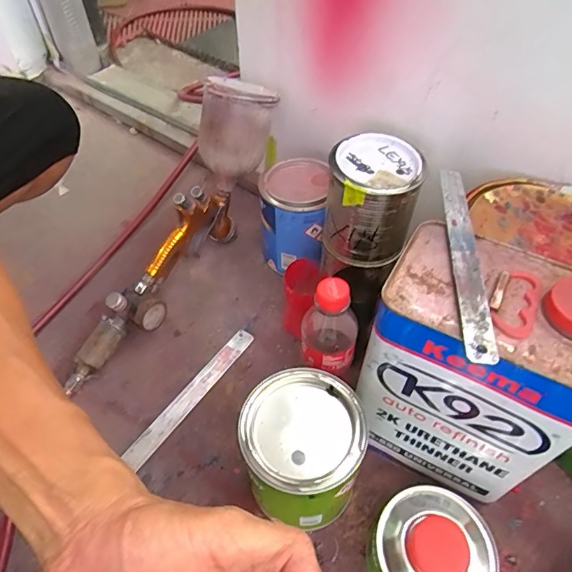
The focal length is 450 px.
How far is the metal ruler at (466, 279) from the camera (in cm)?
34.6
